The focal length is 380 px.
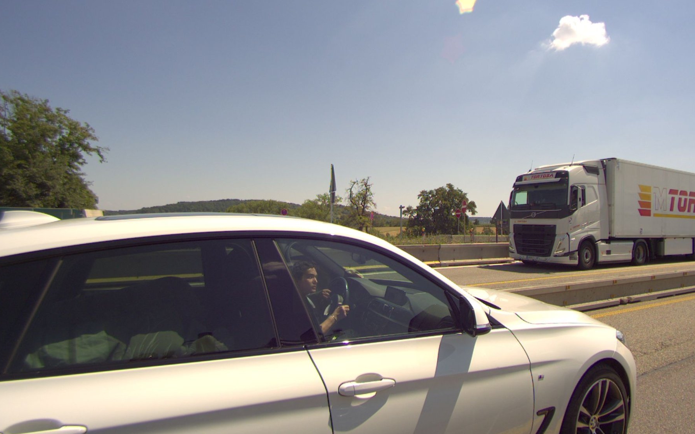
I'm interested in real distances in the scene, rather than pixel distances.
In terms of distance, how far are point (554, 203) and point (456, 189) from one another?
63441 mm

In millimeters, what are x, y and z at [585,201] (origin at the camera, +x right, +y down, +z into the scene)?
(8325, -529, 13092)

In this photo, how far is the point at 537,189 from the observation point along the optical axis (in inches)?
620

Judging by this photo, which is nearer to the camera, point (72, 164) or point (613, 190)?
point (613, 190)

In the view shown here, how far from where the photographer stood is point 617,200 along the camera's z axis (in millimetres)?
14507

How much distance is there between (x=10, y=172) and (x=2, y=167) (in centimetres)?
87

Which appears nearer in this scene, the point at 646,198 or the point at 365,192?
the point at 646,198

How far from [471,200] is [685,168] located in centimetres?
5824

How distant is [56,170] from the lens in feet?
127

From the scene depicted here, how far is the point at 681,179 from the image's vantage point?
680 inches

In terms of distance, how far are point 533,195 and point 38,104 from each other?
48553mm

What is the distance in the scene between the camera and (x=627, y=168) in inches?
584

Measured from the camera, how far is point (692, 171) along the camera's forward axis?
1779 centimetres

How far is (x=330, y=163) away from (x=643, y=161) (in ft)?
42.3

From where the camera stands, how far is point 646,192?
15612mm

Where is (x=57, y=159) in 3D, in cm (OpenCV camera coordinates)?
(-2990, -571, 4082)

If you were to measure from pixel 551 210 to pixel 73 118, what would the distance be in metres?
48.6

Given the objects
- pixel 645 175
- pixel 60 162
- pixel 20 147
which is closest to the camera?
pixel 645 175

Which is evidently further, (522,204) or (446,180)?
(446,180)

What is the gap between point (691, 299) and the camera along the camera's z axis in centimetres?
737

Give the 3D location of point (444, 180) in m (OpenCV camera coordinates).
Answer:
(18.60, -6.72, 72.96)

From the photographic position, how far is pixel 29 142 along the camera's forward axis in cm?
3876

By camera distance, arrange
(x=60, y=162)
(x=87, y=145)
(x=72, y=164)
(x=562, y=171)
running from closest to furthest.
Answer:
(x=562, y=171) < (x=60, y=162) < (x=72, y=164) < (x=87, y=145)
